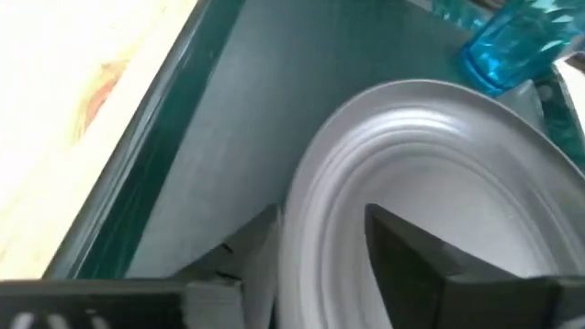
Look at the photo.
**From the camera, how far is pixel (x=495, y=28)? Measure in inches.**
10.4 inches

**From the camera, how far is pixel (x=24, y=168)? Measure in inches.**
5.1 inches

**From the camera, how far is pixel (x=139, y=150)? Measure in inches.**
5.4 inches

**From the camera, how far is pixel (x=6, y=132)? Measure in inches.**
5.2 inches

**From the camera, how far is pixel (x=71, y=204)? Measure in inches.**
5.2 inches

